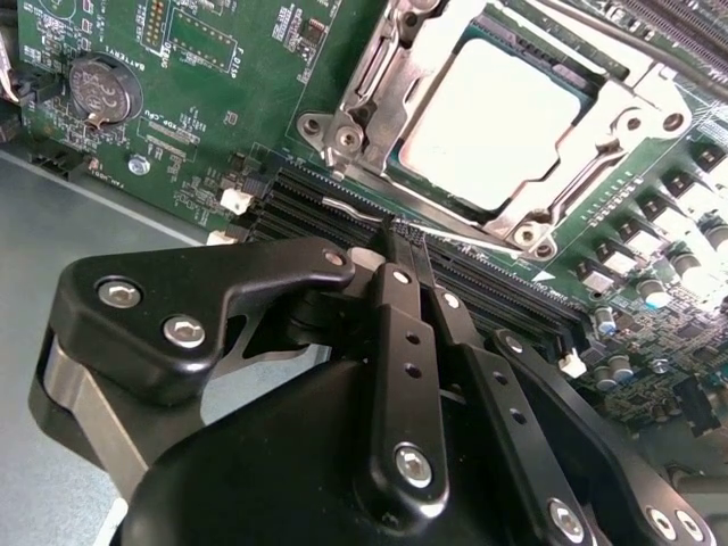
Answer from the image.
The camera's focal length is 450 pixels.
(1) I want to know how far the cover at (625, 114) is from the camera. Use centimeters. Round it.
Solution: approx. 13 centimeters
(2) Estimate depth: pixel (320, 178). Use centimeters. Round it.
Solution: approx. 16 centimeters
(3) Need depth of the cpu at (491, 126) from the camera. Use centimeters. Round it.
Solution: approx. 13 centimeters
(4) Pixel (404, 403) to the cover at (625, 114), how far? Use centimeters. Round it.
Solution: approx. 11 centimeters
(5) which of pixel (569, 274) and the board at (229, 102) does the camera see from farther away
Solution: pixel (569, 274)
